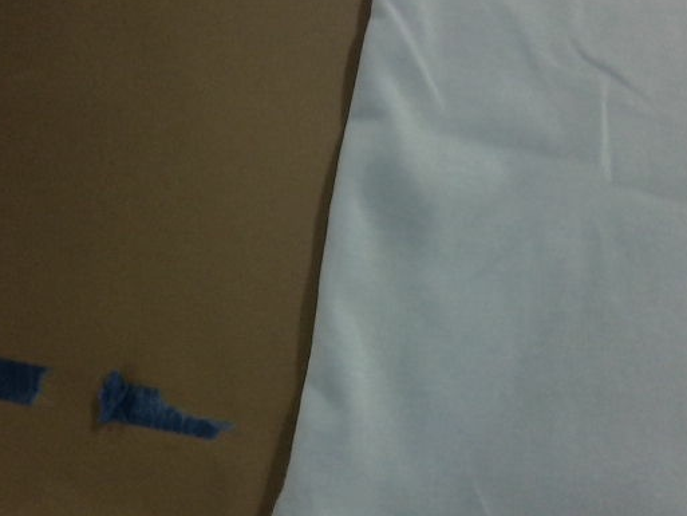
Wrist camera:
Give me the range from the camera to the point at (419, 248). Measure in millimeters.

Roughly 190 mm from the viewpoint.

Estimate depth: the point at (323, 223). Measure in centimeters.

The camera is 18.4 cm from the point at (323, 223).

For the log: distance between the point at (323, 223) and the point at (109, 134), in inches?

Close to 2.6 in.

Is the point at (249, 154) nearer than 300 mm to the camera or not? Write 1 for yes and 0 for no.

1

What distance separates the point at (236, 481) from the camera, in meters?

Roughly 0.179 m.

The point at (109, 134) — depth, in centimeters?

It's roughly 17.4 cm from the lens.

